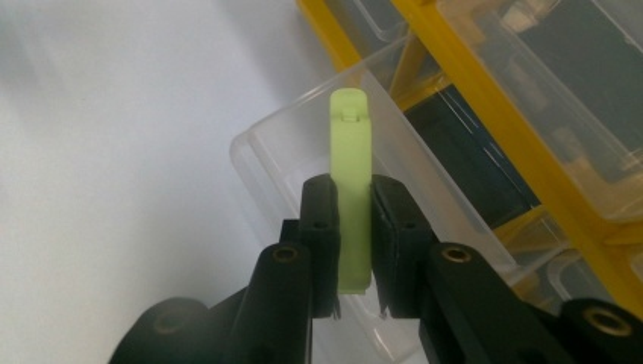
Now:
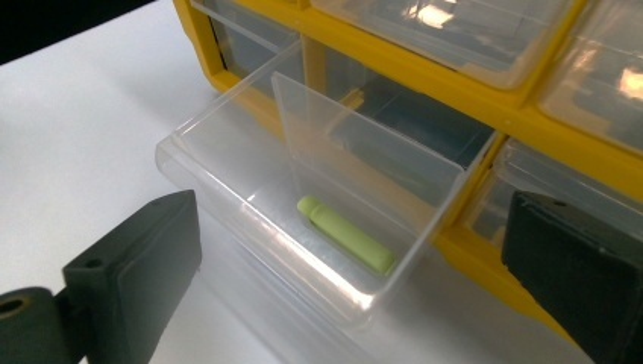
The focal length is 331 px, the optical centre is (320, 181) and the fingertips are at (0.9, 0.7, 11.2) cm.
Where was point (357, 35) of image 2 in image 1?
[469, 68]
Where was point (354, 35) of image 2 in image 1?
[465, 66]
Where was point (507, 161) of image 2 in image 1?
[564, 273]
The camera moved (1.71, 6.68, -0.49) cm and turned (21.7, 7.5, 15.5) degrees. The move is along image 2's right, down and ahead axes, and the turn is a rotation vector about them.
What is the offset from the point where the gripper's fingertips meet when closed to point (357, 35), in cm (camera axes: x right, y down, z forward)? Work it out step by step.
Same point in image 1: (469, 68)
Lens distortion: small
With the camera's turn undone = (469, 68) rotated by (-21.7, -7.5, -15.5) degrees = (396, 172)
Disparity in y = 172 - 35 = 137 px
Pixels from centre = 172 - 181 = -9 px
Depth = (focal length * move down - pixels from centre * move ahead) / disparity = (331 * 6.68 - (-9) * (-0.49)) / 137 = (2211.08 - 4.41) / 137 = 2206.67 / 137 = 16.1 cm
Right of the camera = (x - centre x) * depth / focal length = (357 - 320) * 16.1 / 331 = 1.8 cm
Down from the camera = (y - centre y) * depth / focal length = (35 - 181) * 16.1 / 331 = -7.1 cm
From the fingertips = (right, down, depth) - fingertips = (1.8, -7.1, 16.1) - (0.9, 0.7, 11.2) = (0.9, -7.8, 4.9) cm
Would the fingertips close on that exact spot? no
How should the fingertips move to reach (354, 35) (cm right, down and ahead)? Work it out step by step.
Same point in image 1: (465, 66)
Lens distortion: small
With the camera's turn undone = (465, 66) rotated by (-21.7, -7.5, -15.5) degrees = (392, 171)
Disparity in y = 171 - 35 = 136 px
Pixels from centre = 171 - 181 = -10 px
Depth = (focal length * move down - pixels from centre * move ahead) / disparity = (331 * 6.68 - (-10) * (-0.49)) / 136 = (2211.08 - 4.9) / 136 = 2206.18 / 136 = 16.2 cm
Right of the camera = (x - centre x) * depth / focal length = (354 - 320) * 16.2 / 331 = 1.7 cm
Down from the camera = (y - centre y) * depth / focal length = (35 - 181) * 16.2 / 331 = -7.1 cm
From the fingertips = (right, down, depth) - fingertips = (1.7, -7.1, 16.2) - (0.9, 0.7, 11.2) = (0.8, -7.8, 5.0) cm
Would the fingertips close on that exact spot? no
